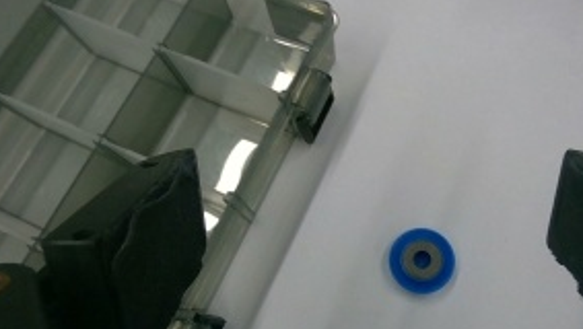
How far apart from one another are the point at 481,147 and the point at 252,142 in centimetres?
11.4

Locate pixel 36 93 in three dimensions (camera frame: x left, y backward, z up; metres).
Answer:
(0.134, -0.258, 0.037)

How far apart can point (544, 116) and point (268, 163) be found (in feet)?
0.45

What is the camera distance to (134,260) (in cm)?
7.4

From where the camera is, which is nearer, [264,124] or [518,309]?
[518,309]

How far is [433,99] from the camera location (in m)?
0.22

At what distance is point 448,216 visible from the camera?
0.665 ft

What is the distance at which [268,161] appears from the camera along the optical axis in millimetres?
200

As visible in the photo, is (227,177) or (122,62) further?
(122,62)

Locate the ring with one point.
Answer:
[421, 260]

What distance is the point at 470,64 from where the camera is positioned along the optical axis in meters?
0.23

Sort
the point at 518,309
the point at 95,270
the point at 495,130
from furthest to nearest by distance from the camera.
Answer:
the point at 495,130
the point at 518,309
the point at 95,270

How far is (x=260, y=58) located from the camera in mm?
249

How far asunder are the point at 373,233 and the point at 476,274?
0.165 feet

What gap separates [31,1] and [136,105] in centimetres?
12.8

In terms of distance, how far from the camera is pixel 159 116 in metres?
0.23

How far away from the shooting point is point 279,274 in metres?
0.21

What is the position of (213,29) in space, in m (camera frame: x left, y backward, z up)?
(0.040, -0.244, 0.070)
